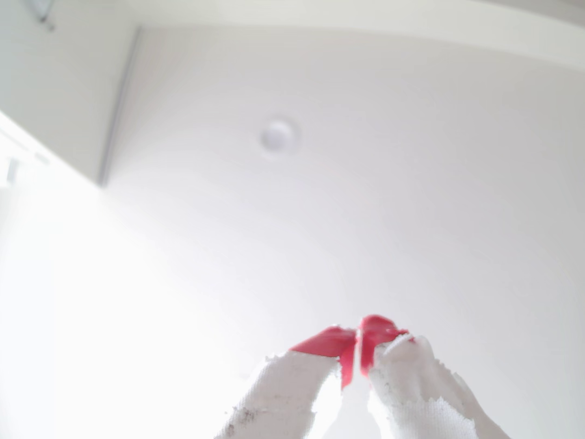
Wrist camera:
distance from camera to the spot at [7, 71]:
56 cm
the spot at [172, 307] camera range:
99 cm
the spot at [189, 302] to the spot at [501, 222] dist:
65 cm
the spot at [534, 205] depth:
95 cm
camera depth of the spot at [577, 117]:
98 cm
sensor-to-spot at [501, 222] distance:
96 cm
